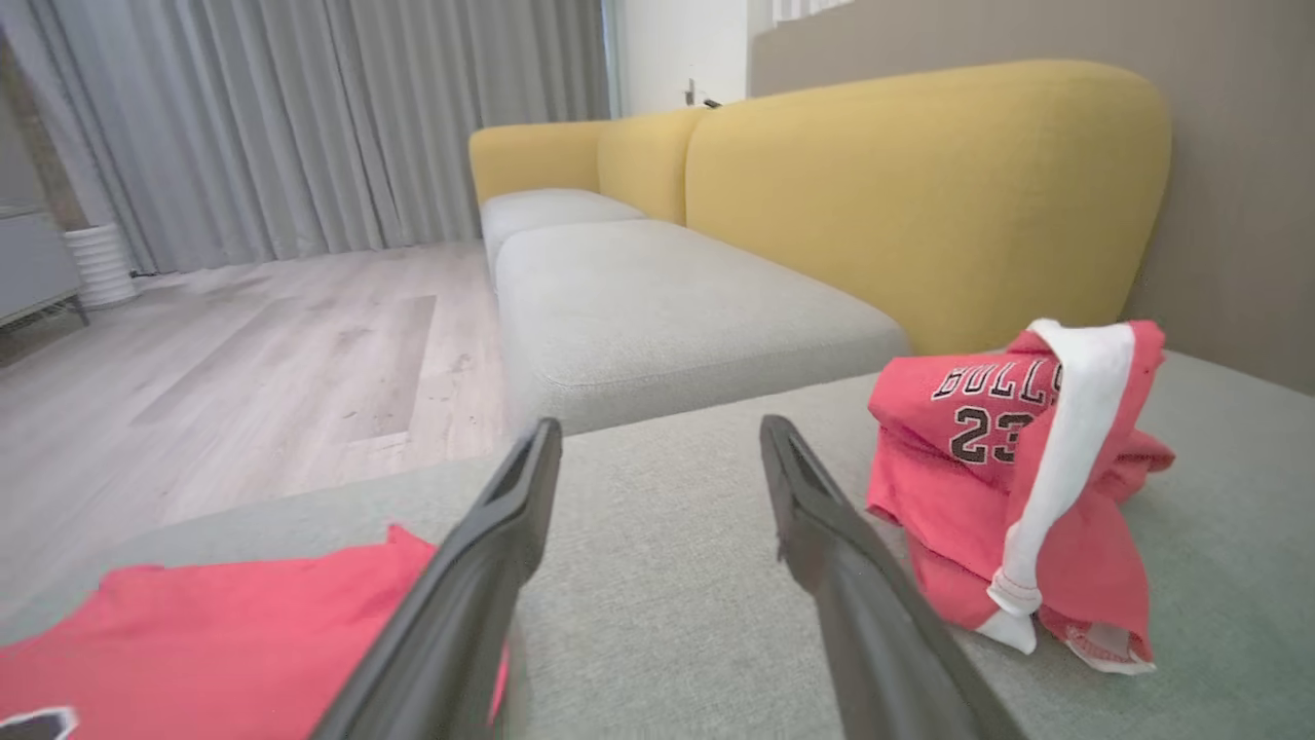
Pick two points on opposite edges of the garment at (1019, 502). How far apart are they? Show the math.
Actual size: about 14.3 cm
Edge pixels: (1016, 646), (1023, 333)
Apparent size = sqrt((1023 - 1016)^2 + (646 - 333)^2) = 313 px
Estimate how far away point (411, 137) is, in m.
3.02
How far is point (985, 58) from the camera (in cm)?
91.1
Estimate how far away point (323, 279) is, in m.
2.55
